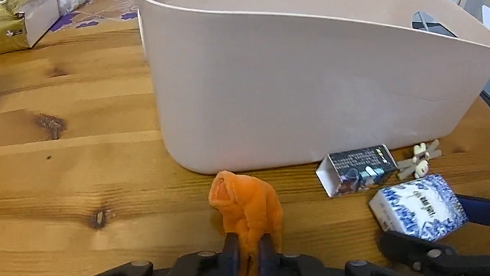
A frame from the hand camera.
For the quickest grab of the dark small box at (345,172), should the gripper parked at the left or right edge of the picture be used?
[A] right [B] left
[A]
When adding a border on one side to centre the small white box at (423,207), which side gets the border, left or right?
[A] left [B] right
[B]
